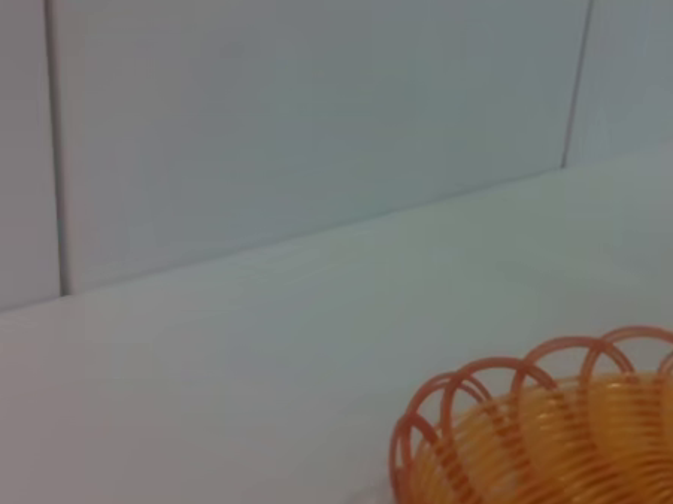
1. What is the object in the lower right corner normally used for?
Holding things such as fruit or bread
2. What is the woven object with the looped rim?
A basket
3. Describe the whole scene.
An orange and yellow woven item with a looped edge sits on a plain pale surface, only partly in view at the lower right. Behind it is a whitish panelled wall with thin dark vertical seams. The rest of the surface looks empty, and the image is slightly blurry.
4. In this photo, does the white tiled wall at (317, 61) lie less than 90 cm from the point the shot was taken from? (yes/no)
Yes.
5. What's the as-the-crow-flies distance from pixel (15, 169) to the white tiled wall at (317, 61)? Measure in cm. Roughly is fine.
17
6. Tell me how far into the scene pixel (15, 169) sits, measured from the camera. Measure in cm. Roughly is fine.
39
